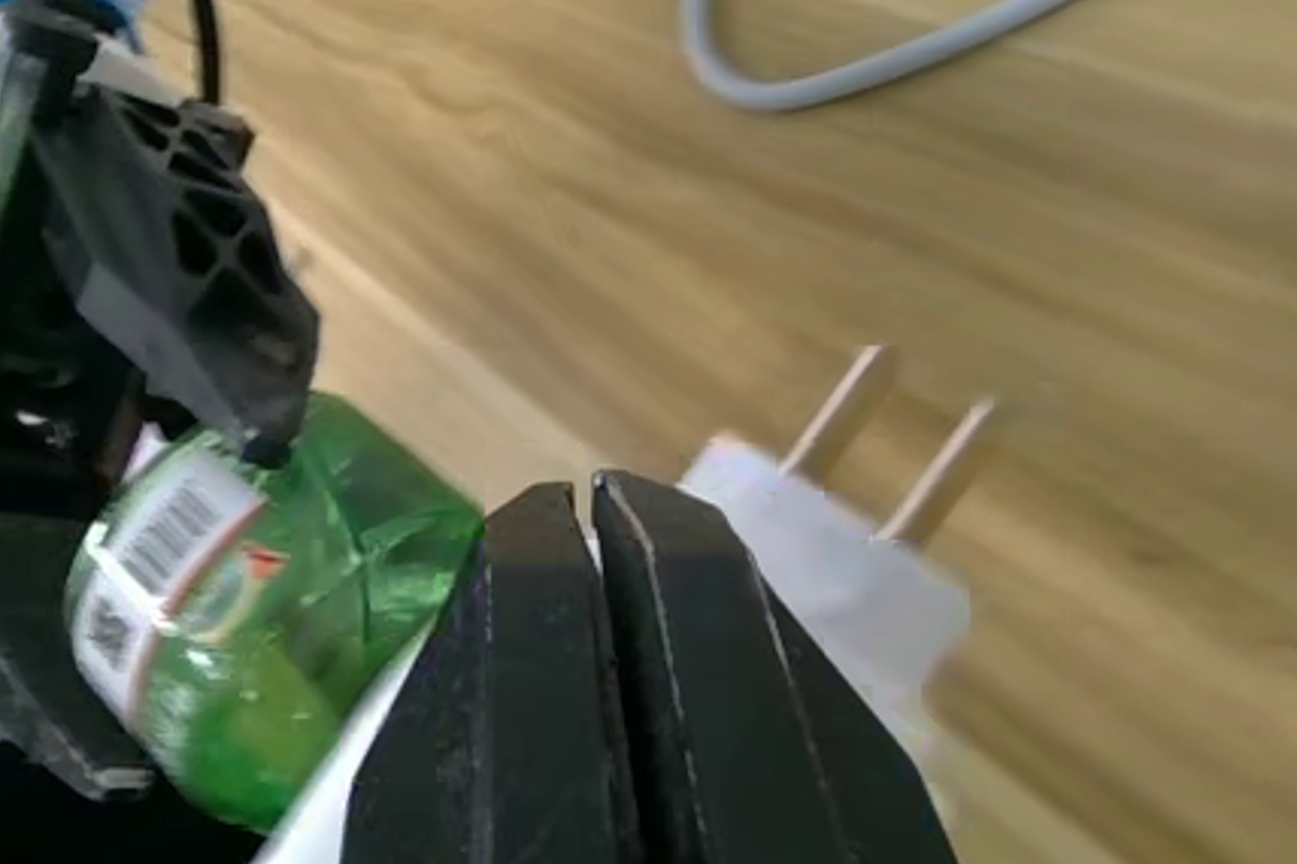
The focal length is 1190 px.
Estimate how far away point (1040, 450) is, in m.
0.247
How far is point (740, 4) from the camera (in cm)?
32.5
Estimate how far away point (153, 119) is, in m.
0.162
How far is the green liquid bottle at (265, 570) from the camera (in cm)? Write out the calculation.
True size ~ 5.0 cm
Opposite edges: (136, 737), (376, 428)
Size in the image = sqrt((376 - 136)**2 + (737 - 428)**2) = 391 px
Depth = focal length * true size / size in the image = 1190 * 5.0 / 391 = 15.2 cm
